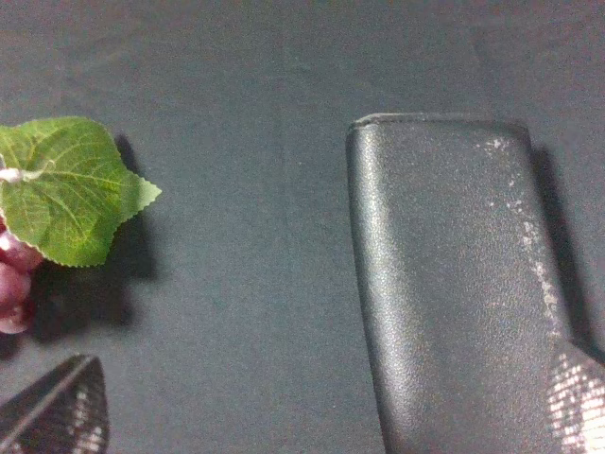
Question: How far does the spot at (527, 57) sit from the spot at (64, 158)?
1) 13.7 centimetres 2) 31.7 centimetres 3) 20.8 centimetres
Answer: 3

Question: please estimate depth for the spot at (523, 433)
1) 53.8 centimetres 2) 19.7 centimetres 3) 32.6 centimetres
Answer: 2

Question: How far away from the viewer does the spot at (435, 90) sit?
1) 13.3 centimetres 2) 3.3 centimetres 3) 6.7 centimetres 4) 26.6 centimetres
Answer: 4

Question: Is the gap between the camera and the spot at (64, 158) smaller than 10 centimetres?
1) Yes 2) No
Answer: 2

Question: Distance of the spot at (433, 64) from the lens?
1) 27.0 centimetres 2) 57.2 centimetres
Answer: 1

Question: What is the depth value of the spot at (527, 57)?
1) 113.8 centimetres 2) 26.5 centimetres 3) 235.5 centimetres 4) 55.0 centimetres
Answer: 2

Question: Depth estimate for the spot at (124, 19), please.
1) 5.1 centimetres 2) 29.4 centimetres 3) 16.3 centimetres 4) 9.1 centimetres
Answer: 2

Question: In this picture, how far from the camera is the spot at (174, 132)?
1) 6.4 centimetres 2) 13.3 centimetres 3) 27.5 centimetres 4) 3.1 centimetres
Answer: 3

